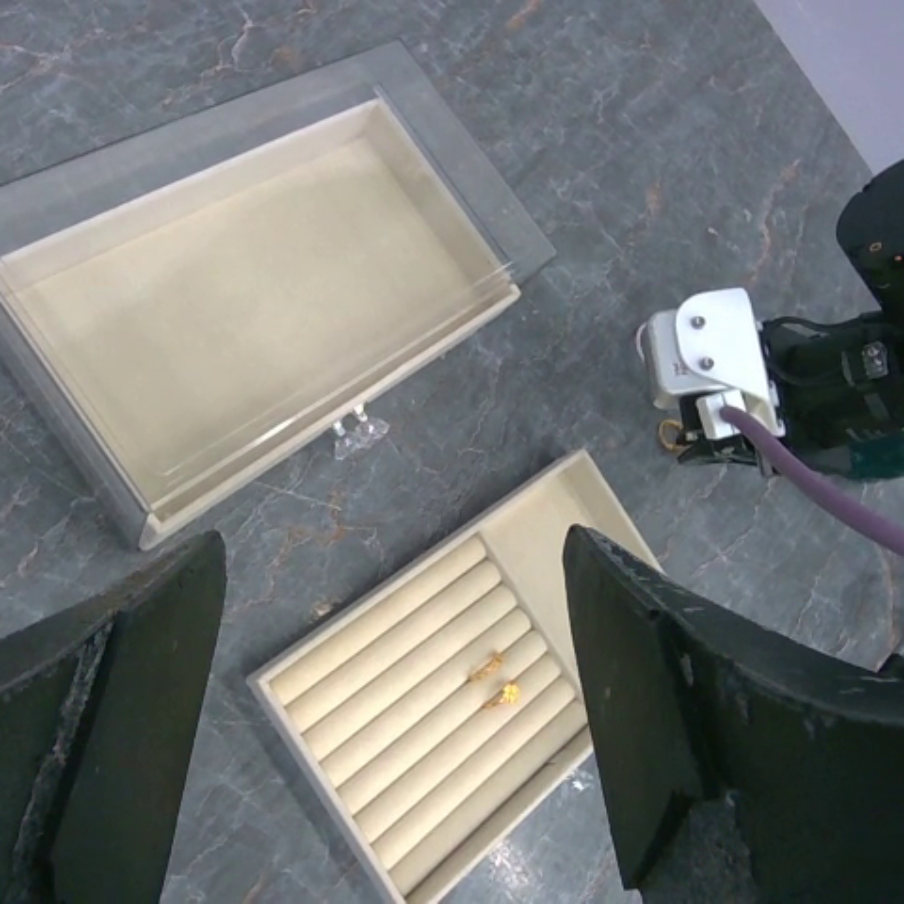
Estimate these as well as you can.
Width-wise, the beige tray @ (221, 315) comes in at 13.5 cm.
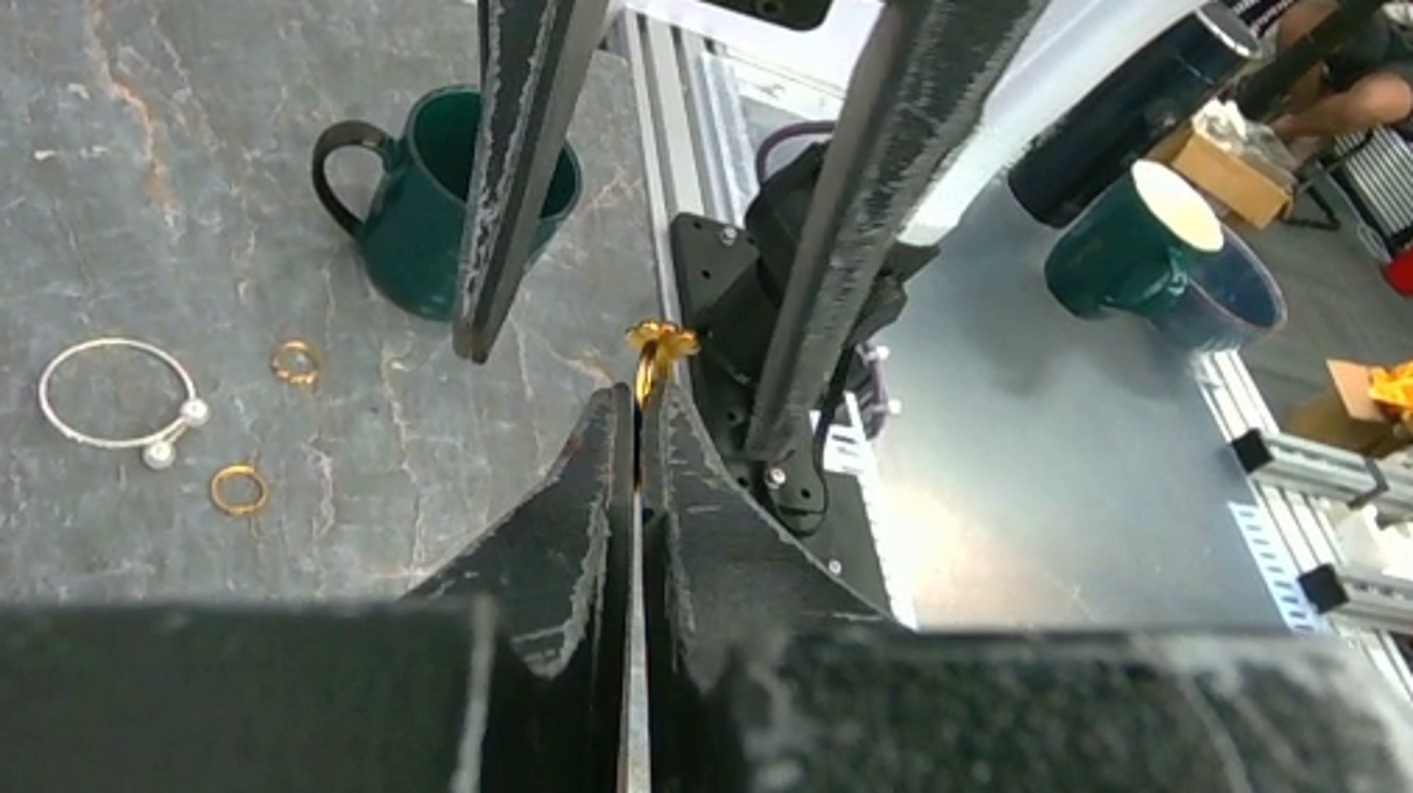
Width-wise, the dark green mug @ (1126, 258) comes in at 12.8 cm.
